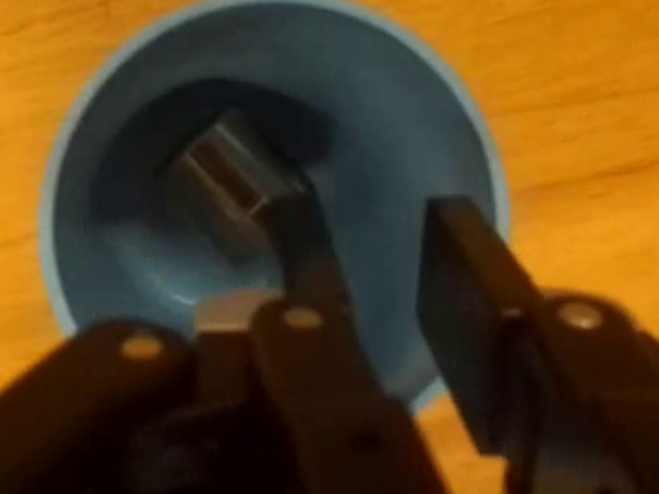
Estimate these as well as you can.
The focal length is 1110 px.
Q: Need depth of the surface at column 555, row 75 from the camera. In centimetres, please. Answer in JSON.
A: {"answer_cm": 27.6}
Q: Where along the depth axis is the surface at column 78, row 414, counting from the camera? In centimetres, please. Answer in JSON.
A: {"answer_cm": 10.7}
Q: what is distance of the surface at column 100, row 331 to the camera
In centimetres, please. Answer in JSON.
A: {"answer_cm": 12.2}
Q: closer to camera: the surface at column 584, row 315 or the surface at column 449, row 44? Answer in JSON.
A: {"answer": "surface at column 584, row 315"}
